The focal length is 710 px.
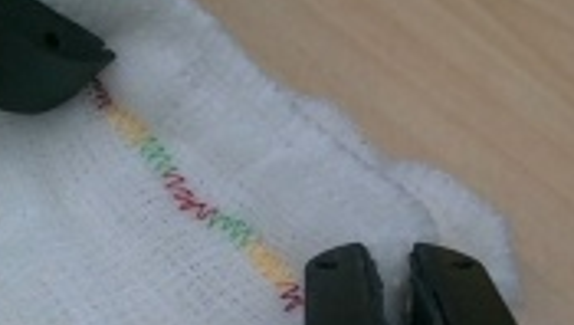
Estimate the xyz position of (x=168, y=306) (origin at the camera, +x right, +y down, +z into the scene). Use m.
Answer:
(-0.018, 0.023, 0.110)

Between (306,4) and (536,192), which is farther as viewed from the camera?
(306,4)

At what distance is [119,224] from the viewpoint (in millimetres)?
120

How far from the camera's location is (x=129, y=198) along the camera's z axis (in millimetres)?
124

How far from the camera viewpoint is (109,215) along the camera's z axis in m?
0.122

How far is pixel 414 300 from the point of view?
0.093 metres

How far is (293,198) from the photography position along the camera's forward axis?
120mm

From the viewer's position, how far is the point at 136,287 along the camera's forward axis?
0.370 feet

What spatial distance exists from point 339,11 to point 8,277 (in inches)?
3.87

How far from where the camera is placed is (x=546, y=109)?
0.508ft

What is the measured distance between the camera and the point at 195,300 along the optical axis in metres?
0.110

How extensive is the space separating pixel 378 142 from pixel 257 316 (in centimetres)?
5.7

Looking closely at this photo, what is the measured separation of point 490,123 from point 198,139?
6.3 centimetres

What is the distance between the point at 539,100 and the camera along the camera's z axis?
156mm

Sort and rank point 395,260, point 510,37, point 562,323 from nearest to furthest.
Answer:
point 395,260, point 562,323, point 510,37

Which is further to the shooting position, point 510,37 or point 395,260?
point 510,37

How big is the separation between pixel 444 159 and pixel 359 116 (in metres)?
0.021

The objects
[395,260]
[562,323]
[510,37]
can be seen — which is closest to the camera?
[395,260]

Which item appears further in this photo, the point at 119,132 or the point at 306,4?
the point at 306,4

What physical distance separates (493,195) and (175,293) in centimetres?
6.8

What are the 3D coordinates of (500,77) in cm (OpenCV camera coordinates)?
(4.8, -1.9, 16.1)

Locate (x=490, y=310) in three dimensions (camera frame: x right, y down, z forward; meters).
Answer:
(0.024, 0.017, 0.081)
